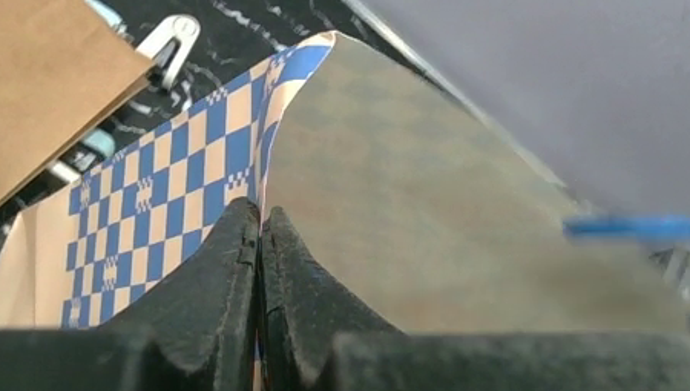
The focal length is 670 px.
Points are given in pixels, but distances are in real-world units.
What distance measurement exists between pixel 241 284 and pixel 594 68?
0.621 metres

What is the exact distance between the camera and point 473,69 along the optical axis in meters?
0.718

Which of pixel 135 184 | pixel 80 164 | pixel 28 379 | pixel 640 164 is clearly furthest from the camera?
pixel 640 164

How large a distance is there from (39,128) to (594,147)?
21.17 inches

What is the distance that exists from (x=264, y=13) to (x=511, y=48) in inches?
9.88

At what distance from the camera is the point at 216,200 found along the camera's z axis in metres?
0.167

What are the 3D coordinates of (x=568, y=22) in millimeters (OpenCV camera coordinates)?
(206, -162, 631)

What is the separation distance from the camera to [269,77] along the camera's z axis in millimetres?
170

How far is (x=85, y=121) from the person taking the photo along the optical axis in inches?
17.49

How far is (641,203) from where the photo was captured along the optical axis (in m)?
0.722

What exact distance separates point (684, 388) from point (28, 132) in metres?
0.457

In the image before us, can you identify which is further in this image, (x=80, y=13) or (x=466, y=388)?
(x=80, y=13)

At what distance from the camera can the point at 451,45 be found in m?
0.713

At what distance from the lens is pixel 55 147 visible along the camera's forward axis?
16.92 inches

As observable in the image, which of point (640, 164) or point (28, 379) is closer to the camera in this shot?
point (28, 379)

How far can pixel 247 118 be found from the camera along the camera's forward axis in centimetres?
16.8

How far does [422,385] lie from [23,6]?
0.514m

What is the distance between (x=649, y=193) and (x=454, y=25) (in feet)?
0.854

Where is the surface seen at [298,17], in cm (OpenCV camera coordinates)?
(-4.7, -17.8, 65.0)

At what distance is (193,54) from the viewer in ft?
1.882

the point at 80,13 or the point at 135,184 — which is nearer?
the point at 135,184

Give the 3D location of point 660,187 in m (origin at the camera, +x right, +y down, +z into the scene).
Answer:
(0.311, -0.010, 0.699)

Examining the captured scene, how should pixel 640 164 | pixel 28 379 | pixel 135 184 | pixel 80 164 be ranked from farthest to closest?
1. pixel 640 164
2. pixel 80 164
3. pixel 135 184
4. pixel 28 379
